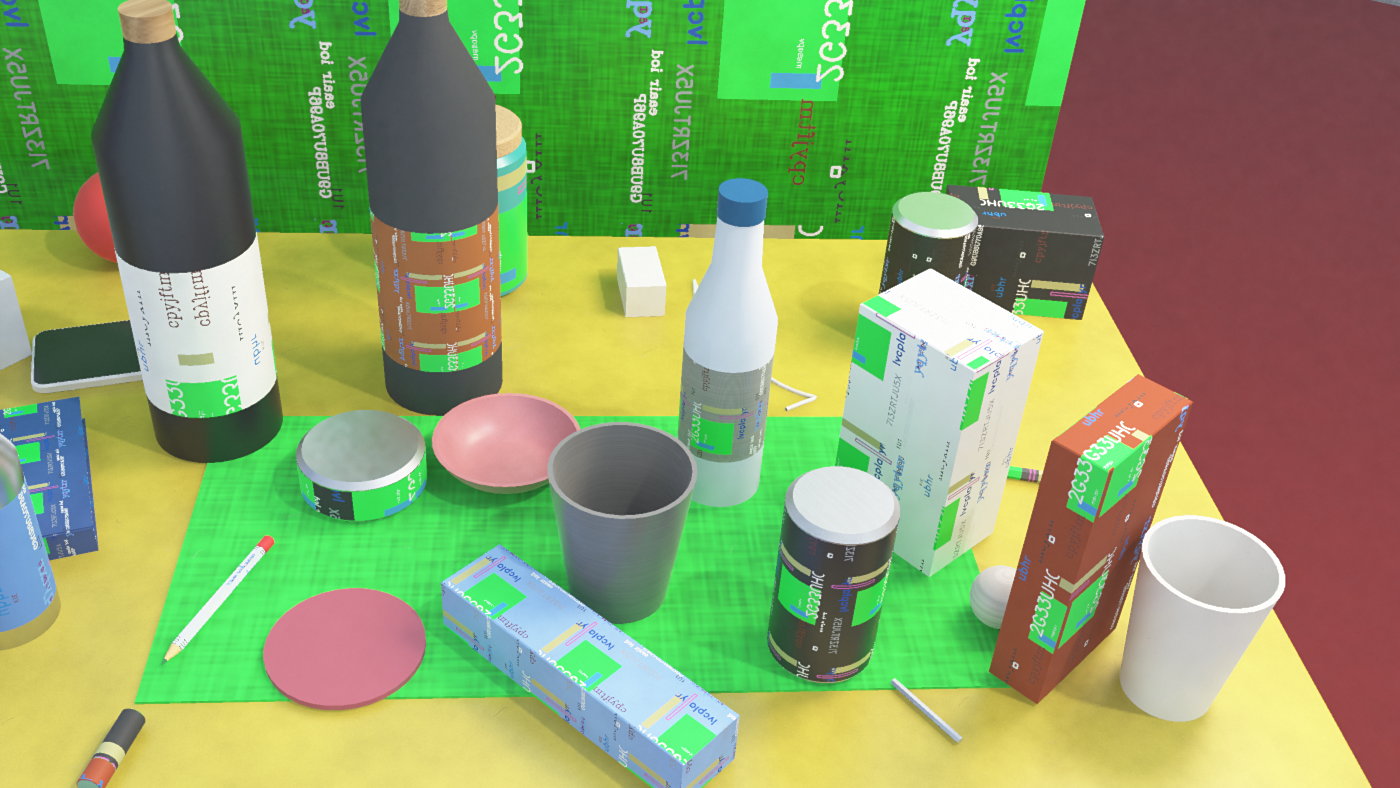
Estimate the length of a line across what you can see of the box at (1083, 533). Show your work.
Real size ≈ 20.5 cm
Edges: (1028, 697), (1138, 374)
Apparent size = √((1138 - 1028)² + (697 - 374)²) = 341 px
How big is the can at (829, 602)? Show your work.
Real size ≈ 13.3 cm
Edges: (819, 682), (847, 467)
Apparent size = √((847 - 819)² + (682 - 467)²) = 217 px
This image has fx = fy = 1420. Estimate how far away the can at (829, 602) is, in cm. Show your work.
Depth = focal length · real size / apparent size = 1420 · 13.3 / 217 = 87.0 cm
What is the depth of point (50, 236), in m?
1.206
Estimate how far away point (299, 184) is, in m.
1.348
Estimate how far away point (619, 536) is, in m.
0.827
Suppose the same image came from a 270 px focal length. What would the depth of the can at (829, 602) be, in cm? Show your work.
Depth = focal length · real size / apparent size = 270 · 13.3 / 217 = 16.5 cm
